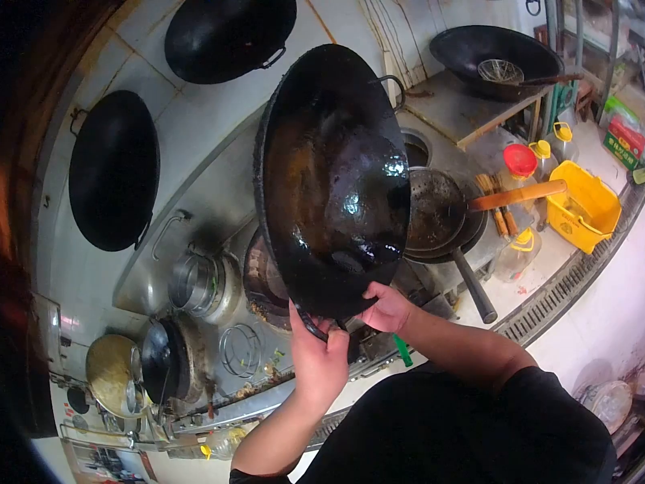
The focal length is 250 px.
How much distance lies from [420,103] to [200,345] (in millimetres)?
1631

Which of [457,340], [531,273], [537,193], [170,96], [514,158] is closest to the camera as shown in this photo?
[457,340]

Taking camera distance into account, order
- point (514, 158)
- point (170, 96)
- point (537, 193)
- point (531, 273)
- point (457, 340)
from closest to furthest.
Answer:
point (457, 340), point (537, 193), point (170, 96), point (514, 158), point (531, 273)

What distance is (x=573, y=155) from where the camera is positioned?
0.819 m

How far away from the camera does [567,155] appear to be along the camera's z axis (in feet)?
2.742

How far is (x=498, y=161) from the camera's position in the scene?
46.72 inches

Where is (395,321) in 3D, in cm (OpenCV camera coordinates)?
(13.1, 14.7, 42.6)

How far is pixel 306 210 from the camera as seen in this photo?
15.91 inches

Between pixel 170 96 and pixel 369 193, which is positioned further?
pixel 170 96

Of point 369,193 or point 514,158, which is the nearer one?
point 369,193

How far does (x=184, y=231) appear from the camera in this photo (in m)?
1.090

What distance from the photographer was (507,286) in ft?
3.658

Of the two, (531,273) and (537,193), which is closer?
(537,193)

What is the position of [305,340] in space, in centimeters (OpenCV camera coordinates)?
(-2.1, 11.0, 26.4)

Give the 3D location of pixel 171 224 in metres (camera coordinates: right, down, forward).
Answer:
(-0.740, -0.080, 1.042)

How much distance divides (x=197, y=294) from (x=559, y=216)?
182.4cm

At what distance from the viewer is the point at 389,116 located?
0.515 m

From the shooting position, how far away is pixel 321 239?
41.3cm

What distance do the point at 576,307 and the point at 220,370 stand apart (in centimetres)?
187.7

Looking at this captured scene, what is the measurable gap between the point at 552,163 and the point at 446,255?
1134 millimetres

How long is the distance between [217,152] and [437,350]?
105.7cm

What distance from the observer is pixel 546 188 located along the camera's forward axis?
0.389 m

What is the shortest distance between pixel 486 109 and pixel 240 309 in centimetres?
136.3
